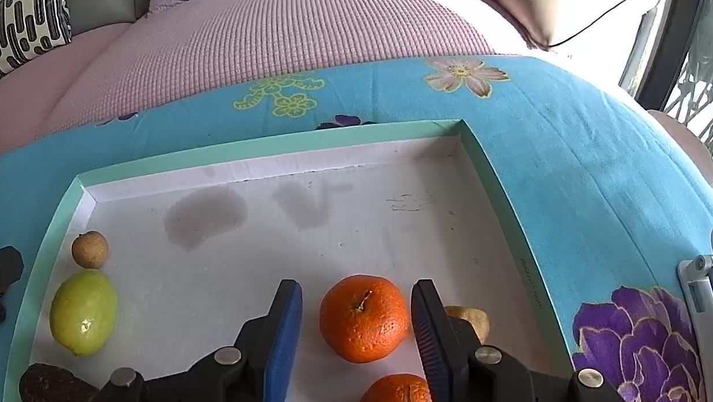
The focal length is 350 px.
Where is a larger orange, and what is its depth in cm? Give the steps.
Pixel: (363, 313)
Endpoints: (332, 349), (395, 286)
Size in pixels = √((395 − 332)² + (349 − 286)²) = 89 px
Physical size ≈ 3.8 cm
Distance = focal length × physical size / size in pixels = 350 × 3.8 / 89 = 14.9 cm
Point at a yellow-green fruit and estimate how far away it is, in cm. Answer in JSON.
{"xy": [82, 316], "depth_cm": 13.6}
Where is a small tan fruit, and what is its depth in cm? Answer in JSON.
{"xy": [88, 251], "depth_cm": 17.7}
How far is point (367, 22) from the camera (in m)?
0.40
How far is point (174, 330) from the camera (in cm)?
16.5
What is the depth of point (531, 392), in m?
0.06
